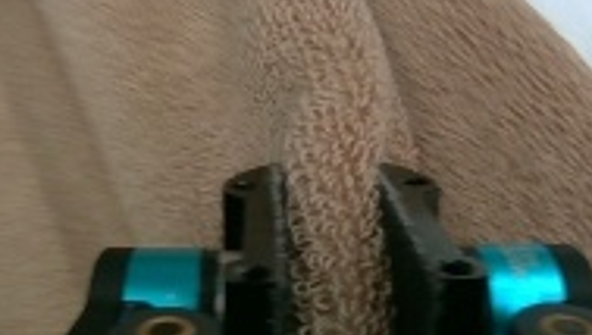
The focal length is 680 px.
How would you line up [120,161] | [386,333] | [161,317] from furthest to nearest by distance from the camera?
[120,161]
[386,333]
[161,317]

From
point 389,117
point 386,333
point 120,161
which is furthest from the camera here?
point 120,161

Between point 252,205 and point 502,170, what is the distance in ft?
0.17

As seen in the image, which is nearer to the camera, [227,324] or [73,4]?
[227,324]

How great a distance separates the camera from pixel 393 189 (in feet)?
0.32

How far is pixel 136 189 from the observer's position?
0.441 feet

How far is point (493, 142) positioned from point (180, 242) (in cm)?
5.9

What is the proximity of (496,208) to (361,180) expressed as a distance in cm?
3.0

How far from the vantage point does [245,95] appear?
12.8 cm

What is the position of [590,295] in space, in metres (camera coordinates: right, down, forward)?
(0.033, 0.015, 0.079)

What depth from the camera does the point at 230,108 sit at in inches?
5.07

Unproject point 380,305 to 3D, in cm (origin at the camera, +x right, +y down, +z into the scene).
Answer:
(1.2, 1.9, 9.5)

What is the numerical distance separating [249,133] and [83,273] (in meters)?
0.07

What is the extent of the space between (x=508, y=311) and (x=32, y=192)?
133 mm

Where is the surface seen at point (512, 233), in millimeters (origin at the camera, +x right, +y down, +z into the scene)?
(36, 11, 117)

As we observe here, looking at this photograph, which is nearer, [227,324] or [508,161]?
[227,324]

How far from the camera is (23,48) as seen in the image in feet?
0.65

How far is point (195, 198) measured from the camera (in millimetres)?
124

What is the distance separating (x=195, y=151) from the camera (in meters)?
0.13

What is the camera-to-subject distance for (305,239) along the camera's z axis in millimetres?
99

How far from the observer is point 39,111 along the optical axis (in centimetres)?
18.4

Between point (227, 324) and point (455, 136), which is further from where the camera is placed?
point (455, 136)

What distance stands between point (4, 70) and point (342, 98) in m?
0.12
